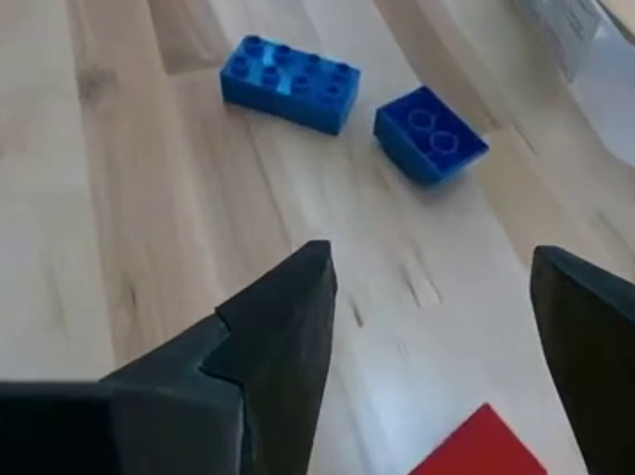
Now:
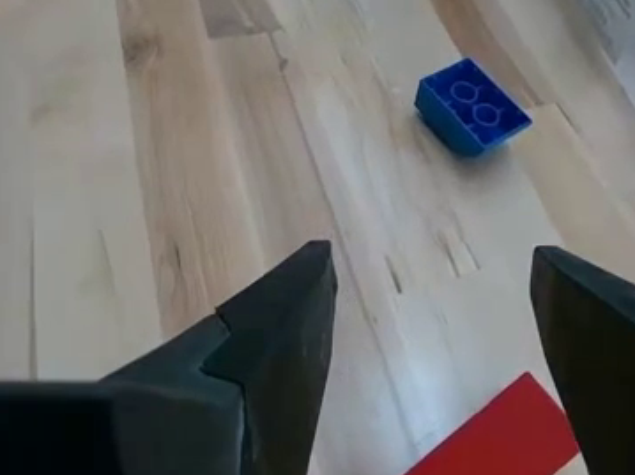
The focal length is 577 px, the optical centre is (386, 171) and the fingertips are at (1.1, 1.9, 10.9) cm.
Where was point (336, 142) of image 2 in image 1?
[295, 175]
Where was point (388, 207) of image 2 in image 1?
[348, 240]
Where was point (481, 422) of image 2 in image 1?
[445, 454]
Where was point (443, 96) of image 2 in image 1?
[401, 125]
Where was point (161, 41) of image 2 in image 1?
[117, 78]
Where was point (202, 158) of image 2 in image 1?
[159, 196]
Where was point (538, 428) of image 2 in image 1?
[500, 456]
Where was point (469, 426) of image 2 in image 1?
[434, 458]
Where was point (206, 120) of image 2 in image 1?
[162, 158]
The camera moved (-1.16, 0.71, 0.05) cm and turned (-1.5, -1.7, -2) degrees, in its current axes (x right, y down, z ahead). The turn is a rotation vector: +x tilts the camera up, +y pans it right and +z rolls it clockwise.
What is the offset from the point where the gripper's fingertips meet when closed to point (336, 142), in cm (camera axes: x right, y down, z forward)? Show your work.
Same point in image 1: (295, 175)
Lens distortion: small
Corrected for the turn = (295, 175) rotated by (1.5, 1.7, 2) degrees = (313, 157)
Disparity in x = 313 − 336 = -23 px
Pixels from centre = 313 − 386 = -73 px
Depth = (focal length × move right − pixels from centre × move ahead) / disparity = (577 × (-1.16) − (-73) × 0.05) / (-23) = (-669.32 − (-3.65)) / (-23) = -665.67 / (-23) = 28.9 cm
Right of the camera = (x − centre x) × depth / focal length = (336 − 386) × 28.9 / 577 = -2.5 cm
Down from the camera = (y − centre y) × depth / focal length = (142 − 171) × 28.9 / 577 = -1.5 cm
Offset = (right, down, depth) − fingertips = (-2.5, -1.5, 28.9) − (1.1, 1.9, 10.9) = (-3.6, -3.4, 18.0) cm
Is that point where the fingertips would close? no
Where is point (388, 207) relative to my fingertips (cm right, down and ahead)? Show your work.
Same point in image 1: (348, 240)
Lens distortion: small
Corrected for the turn = (348, 240) rotated by (1.5, 1.7, 2) degrees = (363, 224)
Disparity in x = 363 − 388 = -25 px
Pixels from centre = 363 − 386 = -23 px
Depth = (focal length × move right − pixels from centre × move ahead) / disparity = (577 × (-1.16) − (-23) × 0.05) / (-25) = (-669.32 − (-1.15)) / (-25) = -668.17 / (-25) = 26.7 cm
Right of the camera = (x − centre x) × depth / focal length = (388 − 386) × 26.7 / 577 = 0.1 cm
Down from the camera = (y − centre y) × depth / focal length = (207 − 171) × 26.7 / 577 = 1.7 cm
Offset = (right, down, depth) − fingertips = (0.1, 1.7, 26.7) − (1.1, 1.9, 10.9) = (-1.0, -0.2, 15.8) cm
Is that point where the fingertips would close? no
